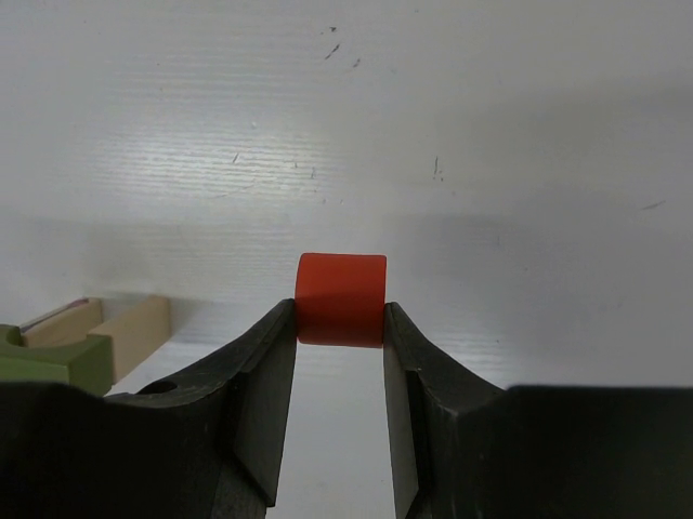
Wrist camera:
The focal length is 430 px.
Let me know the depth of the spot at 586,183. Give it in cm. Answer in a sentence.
The depth of the spot at 586,183 is 23.6 cm.
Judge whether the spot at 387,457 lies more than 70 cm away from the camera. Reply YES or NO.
NO.
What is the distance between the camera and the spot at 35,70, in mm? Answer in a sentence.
The spot at 35,70 lies at roughly 245 mm from the camera.
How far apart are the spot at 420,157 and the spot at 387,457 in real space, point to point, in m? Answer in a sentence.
The spot at 387,457 lies at a distance from the spot at 420,157 of about 0.198 m.
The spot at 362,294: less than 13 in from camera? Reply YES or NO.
YES.
